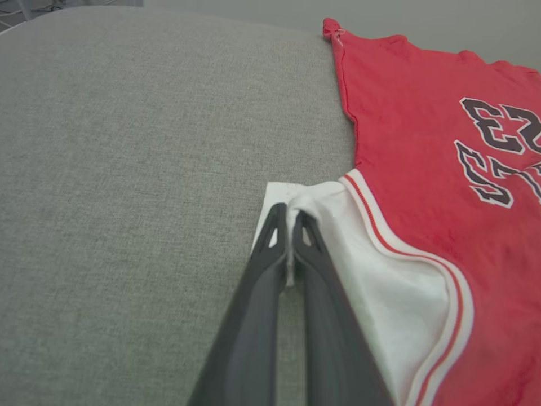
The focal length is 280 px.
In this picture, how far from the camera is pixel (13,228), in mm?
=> 148 mm.
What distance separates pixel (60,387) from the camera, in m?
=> 0.117 m.
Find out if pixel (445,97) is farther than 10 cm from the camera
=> Yes.
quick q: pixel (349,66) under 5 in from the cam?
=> No.
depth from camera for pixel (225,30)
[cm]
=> 31.0 cm.
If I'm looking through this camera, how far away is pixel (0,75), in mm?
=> 228 mm.
